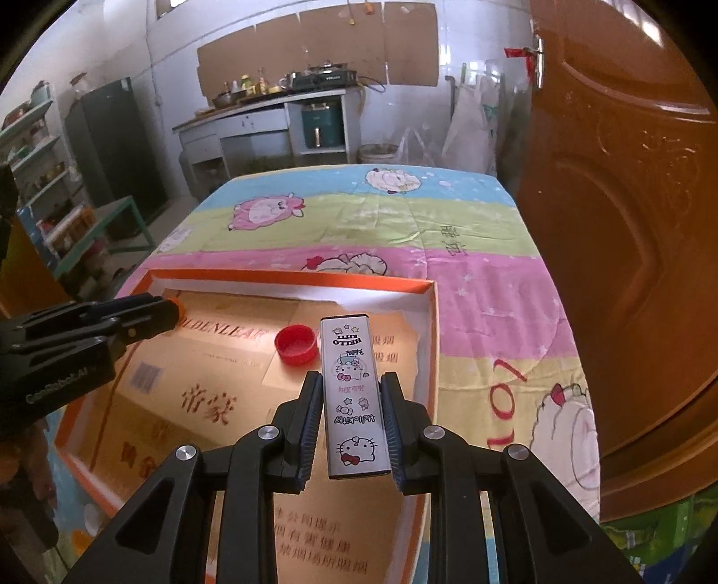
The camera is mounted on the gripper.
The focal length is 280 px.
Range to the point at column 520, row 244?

27.8 cm.

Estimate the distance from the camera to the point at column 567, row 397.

15.5 cm.

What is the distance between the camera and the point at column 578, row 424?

13.9 cm.

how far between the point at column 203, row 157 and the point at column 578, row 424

209.4 cm.

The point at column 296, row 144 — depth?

141.2 cm.

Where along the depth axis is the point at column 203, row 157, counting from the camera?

147.0 cm.

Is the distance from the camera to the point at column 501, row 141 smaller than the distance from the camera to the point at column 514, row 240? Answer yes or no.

No.

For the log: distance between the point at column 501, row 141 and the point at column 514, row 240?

121.5 cm.

